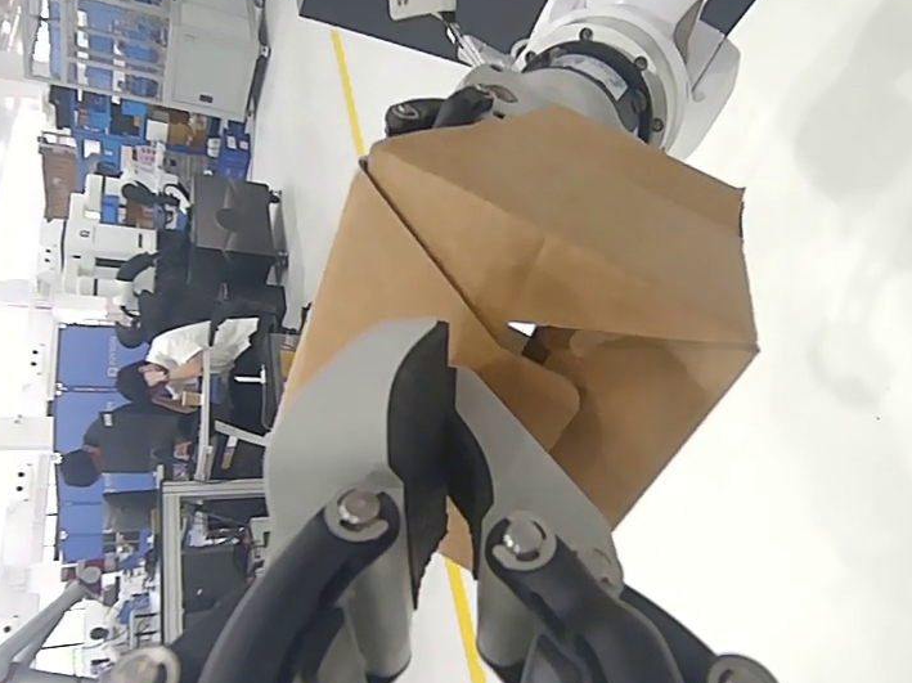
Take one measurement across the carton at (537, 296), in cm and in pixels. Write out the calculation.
Real size: about 9.2 cm
Edge pixels: (339, 223), (742, 373)
Size in the image = sqrt((742 - 339)^2 + (373 - 223)^2) = 430 px
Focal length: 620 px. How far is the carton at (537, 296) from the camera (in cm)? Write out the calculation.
Distance = focal length * real size / size in the image = 620 * 9.2 / 430 = 13.3 cm
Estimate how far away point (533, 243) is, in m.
0.126
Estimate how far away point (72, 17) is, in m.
5.291
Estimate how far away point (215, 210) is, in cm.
462.1
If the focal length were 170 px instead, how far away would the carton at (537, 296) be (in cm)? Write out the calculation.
Distance = focal length * real size / size in the image = 170 * 9.2 / 430 = 3.6 cm
